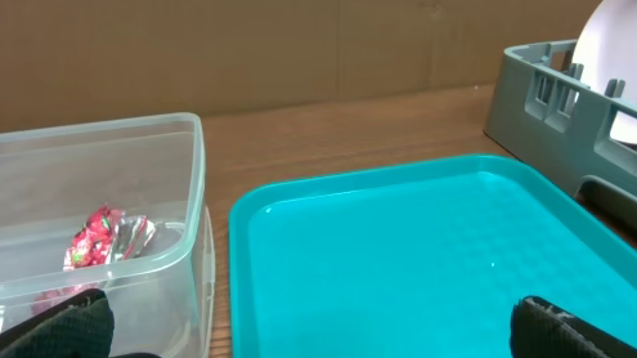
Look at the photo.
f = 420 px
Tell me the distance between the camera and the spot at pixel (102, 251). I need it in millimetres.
roughly 320 mm
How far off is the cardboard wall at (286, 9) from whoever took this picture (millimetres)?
roughly 545 mm
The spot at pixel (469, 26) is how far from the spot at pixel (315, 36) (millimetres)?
roughly 230 mm
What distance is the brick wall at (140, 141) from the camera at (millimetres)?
no brick wall in this image
